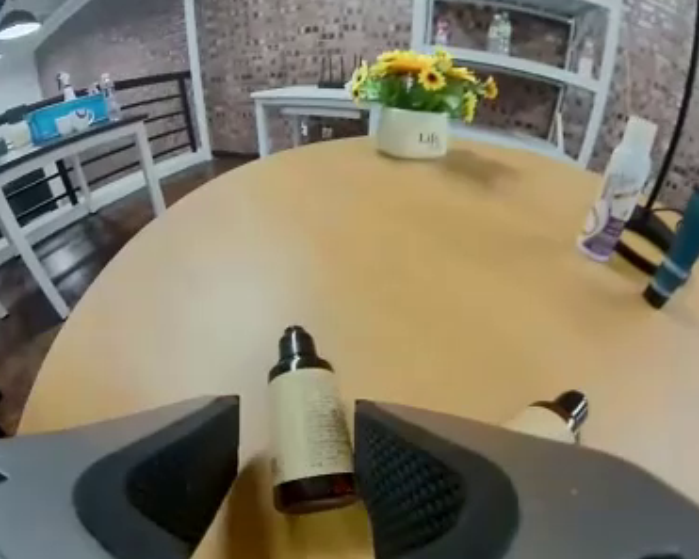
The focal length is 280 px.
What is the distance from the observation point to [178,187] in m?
2.216

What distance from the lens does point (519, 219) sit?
31.4cm

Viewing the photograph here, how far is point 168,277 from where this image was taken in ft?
0.635

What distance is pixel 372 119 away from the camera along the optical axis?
1397mm

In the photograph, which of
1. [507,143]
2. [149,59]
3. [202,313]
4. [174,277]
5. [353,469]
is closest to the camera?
[353,469]

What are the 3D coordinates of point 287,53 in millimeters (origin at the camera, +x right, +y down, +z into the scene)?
(-471, -1937, 1962)

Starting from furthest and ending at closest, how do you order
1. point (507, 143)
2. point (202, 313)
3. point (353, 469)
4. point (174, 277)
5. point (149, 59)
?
point (149, 59)
point (507, 143)
point (174, 277)
point (202, 313)
point (353, 469)

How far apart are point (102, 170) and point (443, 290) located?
289.6cm

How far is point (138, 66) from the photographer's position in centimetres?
196.1

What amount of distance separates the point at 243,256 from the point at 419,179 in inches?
10.90

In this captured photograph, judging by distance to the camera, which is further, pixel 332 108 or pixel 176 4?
pixel 176 4

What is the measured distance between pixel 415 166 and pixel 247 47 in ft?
8.832

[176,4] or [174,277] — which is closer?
[174,277]

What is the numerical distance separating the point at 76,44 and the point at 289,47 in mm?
2160

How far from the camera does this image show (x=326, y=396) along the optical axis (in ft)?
0.363

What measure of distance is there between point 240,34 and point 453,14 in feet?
6.055

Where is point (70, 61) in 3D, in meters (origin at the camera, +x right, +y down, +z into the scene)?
(-2.572, -2.081, 1.424)

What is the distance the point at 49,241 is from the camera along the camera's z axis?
4.466 ft

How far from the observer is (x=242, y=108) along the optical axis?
7.892 feet

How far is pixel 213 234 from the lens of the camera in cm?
24.6

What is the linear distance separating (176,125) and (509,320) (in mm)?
3325

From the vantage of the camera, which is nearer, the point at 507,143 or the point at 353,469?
the point at 353,469

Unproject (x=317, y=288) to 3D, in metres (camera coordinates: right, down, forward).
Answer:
(-0.022, 0.007, 0.200)
